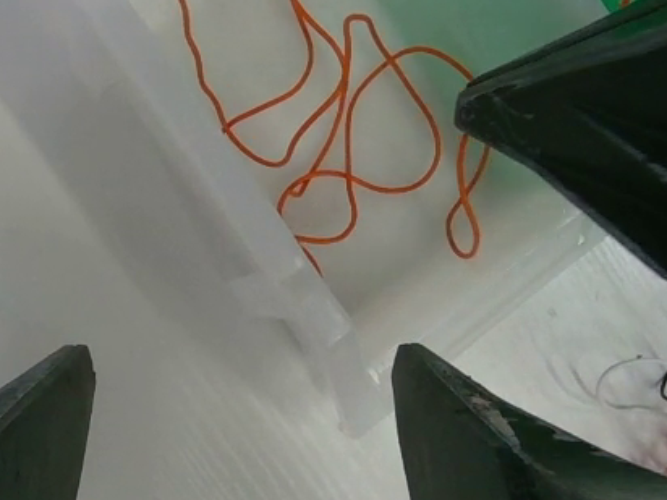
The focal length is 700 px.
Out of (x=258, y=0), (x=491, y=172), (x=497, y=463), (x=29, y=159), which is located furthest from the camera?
(x=491, y=172)

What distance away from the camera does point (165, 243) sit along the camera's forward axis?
0.237m

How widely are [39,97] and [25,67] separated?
1.2cm

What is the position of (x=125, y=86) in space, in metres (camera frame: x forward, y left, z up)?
(0.237, 0.073, 0.057)

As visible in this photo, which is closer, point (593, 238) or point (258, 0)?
point (258, 0)

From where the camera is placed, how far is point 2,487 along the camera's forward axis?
0.088 metres

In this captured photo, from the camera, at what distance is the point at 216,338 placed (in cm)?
24.0

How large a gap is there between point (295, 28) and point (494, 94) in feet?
0.307

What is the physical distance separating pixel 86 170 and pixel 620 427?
0.739ft

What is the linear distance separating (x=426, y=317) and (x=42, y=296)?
0.137 metres

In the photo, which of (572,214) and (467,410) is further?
(572,214)

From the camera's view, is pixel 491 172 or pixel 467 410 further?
pixel 491 172

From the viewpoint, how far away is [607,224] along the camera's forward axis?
0.604ft

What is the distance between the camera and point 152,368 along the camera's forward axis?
23.3cm

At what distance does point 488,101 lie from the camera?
195 mm

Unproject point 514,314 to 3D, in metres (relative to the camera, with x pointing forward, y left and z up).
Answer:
(0.276, -0.068, -0.025)

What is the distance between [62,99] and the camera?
231 millimetres

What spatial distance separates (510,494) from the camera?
0.277 ft

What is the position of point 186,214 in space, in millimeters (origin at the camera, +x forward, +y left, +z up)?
(241, 52, 12)

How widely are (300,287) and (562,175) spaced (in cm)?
7.6

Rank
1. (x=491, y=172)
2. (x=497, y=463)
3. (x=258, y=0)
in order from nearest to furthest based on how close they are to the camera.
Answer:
1. (x=497, y=463)
2. (x=258, y=0)
3. (x=491, y=172)

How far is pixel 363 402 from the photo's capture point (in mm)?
254

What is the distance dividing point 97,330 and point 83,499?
0.056 metres
